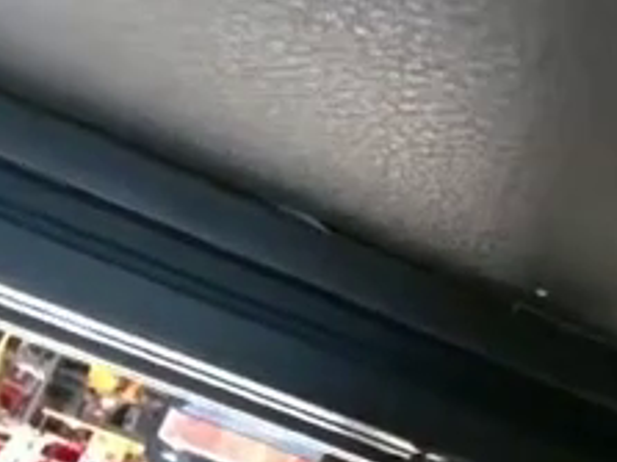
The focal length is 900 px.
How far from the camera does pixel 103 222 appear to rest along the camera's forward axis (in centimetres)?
11.2

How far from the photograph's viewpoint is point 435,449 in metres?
0.106

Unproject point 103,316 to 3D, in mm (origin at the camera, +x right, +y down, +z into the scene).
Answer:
(-23, 10, 111)

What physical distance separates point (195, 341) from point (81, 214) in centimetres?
1.9

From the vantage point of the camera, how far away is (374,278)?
0.346 feet

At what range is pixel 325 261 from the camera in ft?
0.349

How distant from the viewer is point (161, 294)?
0.368 feet

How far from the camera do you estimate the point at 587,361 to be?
0.101 meters

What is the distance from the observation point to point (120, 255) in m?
0.113

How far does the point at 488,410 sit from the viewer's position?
106mm

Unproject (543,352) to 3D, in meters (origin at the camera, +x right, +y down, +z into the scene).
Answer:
(0.027, 0.014, 0.102)

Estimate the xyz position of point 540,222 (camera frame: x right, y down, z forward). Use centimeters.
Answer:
(2.0, -0.1, 7.7)

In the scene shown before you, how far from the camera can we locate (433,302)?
10.4 centimetres

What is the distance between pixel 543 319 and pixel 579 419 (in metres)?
0.014
